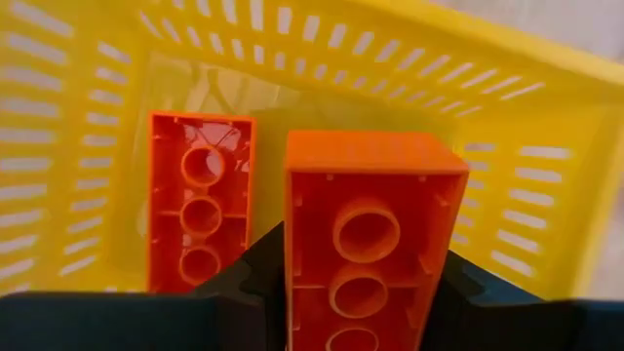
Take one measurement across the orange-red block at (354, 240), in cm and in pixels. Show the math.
Physical size ≈ 3.2 cm
Edge pixels: (286, 240), (448, 242)
Apparent size = √((448 − 286)² + (242 − 240)²) = 162 px
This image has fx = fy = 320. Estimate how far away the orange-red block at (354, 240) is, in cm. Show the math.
Distance = focal length × physical size / apparent size = 320 × 3.2 / 162 = 6.3 cm
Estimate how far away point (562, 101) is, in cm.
9.3
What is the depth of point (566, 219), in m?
0.10
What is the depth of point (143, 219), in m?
0.13
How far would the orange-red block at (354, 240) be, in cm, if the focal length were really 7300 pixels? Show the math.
Distance = focal length × physical size / apparent size = 7300 × 3.2 / 162 = 144.2 cm
